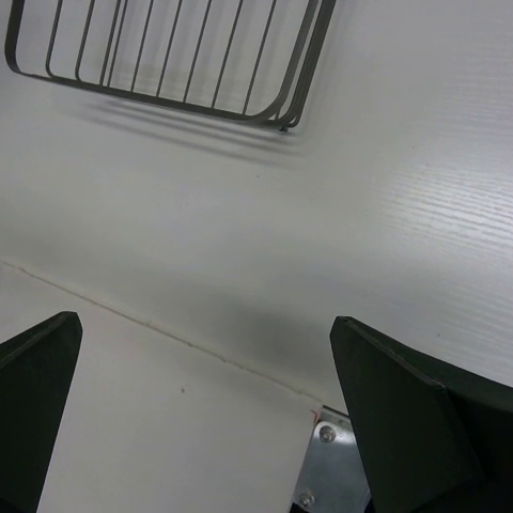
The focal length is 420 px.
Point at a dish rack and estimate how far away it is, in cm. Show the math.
Position in the image: (226, 59)
Endpoints: (8, 65), (315, 65)
Size in the image = 315 − 8 = 307 px
True size ≈ 24.6 cm
Depth = focal length × true size ÷ size in the image = 420 × 24.6 ÷ 307 = 33.7 cm
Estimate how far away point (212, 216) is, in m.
0.377
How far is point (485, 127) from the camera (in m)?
0.280
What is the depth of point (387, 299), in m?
0.313
